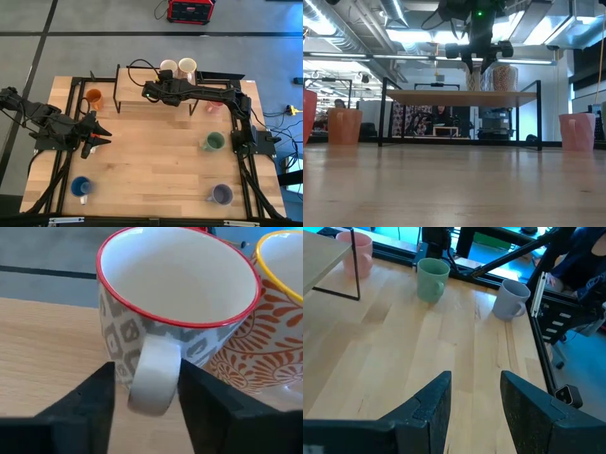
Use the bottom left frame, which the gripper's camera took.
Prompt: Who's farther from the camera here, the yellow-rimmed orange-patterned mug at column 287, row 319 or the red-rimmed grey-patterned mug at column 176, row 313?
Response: Probably the red-rimmed grey-patterned mug.

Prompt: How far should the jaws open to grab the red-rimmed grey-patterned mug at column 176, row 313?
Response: Maybe 7.8 cm.

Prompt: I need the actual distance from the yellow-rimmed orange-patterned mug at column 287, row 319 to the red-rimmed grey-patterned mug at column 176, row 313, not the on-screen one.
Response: Straight line: 6.0 cm.

